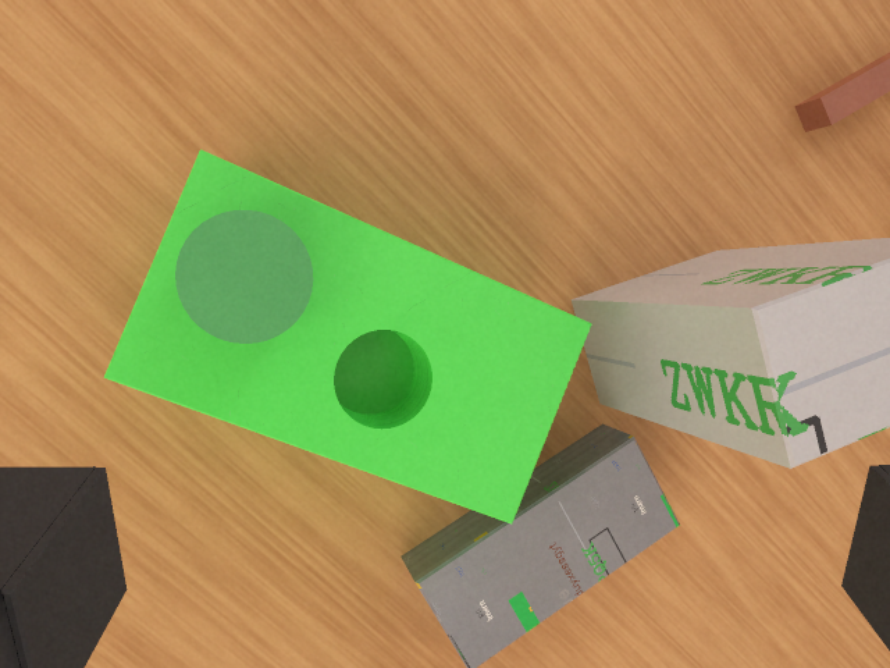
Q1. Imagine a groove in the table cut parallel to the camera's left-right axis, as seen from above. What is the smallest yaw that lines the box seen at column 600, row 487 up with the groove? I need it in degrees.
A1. 30

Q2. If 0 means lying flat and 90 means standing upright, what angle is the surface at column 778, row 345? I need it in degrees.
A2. 0

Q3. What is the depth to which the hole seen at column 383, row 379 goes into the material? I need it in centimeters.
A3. 2.3

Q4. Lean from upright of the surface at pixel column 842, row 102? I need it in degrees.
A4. 90

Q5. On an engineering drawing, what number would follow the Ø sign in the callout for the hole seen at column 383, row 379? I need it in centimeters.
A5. 2.6

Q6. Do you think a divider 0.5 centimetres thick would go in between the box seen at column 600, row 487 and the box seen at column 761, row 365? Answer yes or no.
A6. Yes

